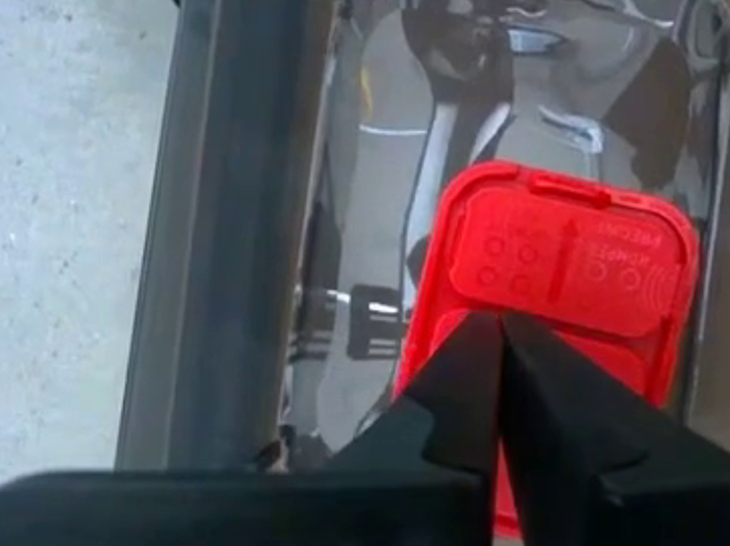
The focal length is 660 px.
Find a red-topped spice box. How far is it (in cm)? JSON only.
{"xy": [565, 299], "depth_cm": 11.6}
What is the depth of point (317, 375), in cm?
20.3
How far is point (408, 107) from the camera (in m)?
0.205
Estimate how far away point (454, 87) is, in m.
0.204
